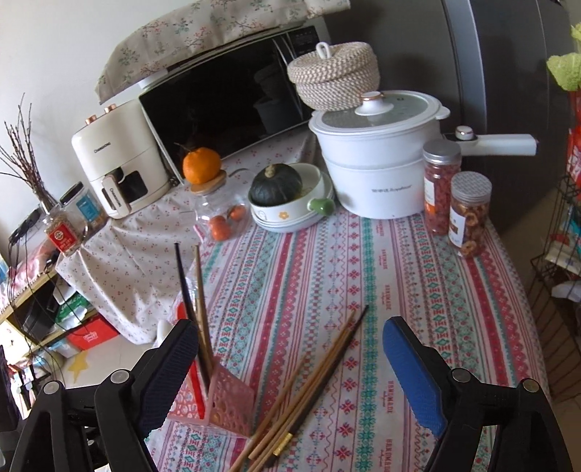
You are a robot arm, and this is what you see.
What depth does the camera see the spot at (x=380, y=172) at?
393 millimeters
Between the spot at (x=458, y=264) and the spot at (x=345, y=450), what's closest to the camera?
the spot at (x=345, y=450)
Does the spot at (x=502, y=365) appear deeper in the image than the spot at (x=374, y=179)? Answer yes or no.
no
